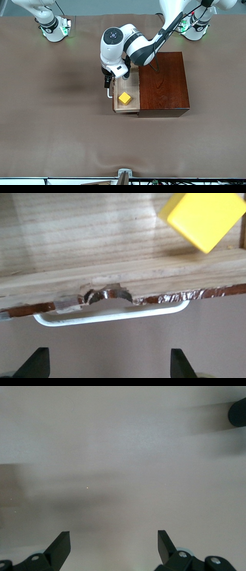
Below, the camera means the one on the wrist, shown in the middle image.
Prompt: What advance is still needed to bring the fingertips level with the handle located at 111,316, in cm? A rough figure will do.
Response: That'd be 6 centimetres.

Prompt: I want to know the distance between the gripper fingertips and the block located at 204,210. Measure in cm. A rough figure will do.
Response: About 14 centimetres from the block located at 204,210.

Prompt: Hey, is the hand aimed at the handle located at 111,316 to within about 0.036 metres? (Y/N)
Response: Y

